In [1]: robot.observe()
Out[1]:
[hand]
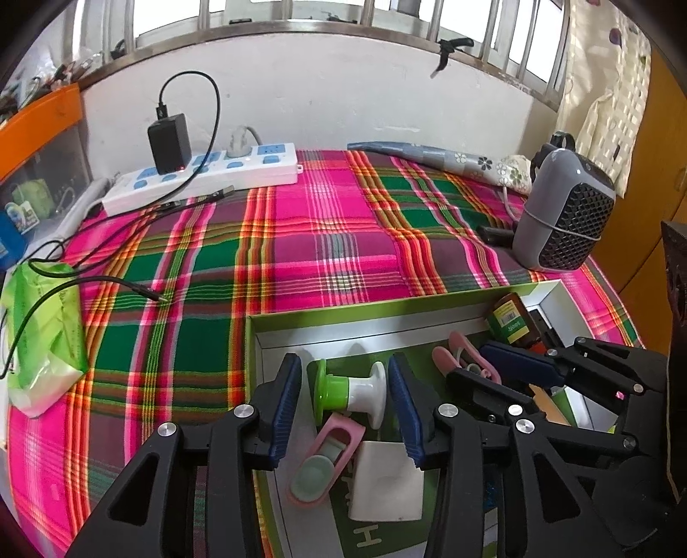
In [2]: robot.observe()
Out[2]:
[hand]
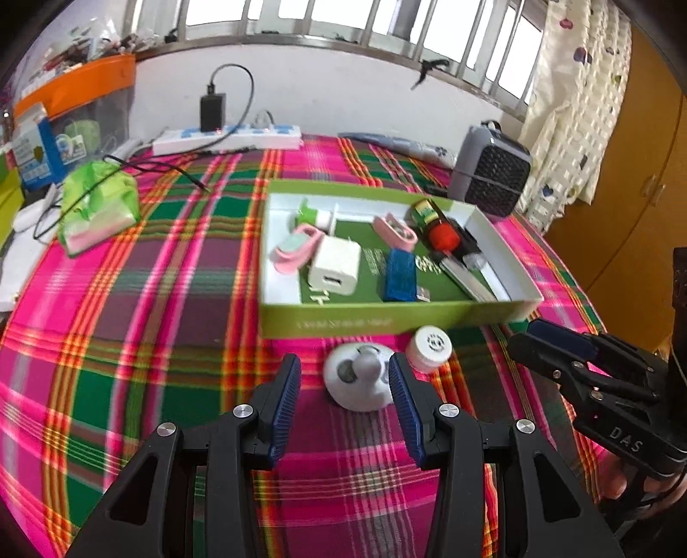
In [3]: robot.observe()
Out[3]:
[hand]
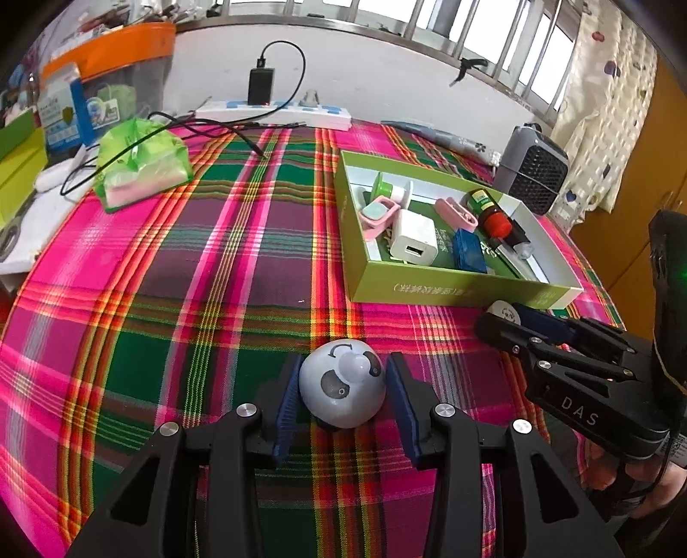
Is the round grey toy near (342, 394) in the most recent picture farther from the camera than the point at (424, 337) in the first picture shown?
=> No
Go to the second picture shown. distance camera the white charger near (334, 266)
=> About 18.1cm
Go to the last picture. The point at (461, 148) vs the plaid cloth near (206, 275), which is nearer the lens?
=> The plaid cloth near (206, 275)
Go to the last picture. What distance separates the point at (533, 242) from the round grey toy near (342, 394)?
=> About 29.4cm
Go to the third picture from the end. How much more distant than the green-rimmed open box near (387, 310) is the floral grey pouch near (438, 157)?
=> About 18.6cm
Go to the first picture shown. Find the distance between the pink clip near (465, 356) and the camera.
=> About 14.4cm
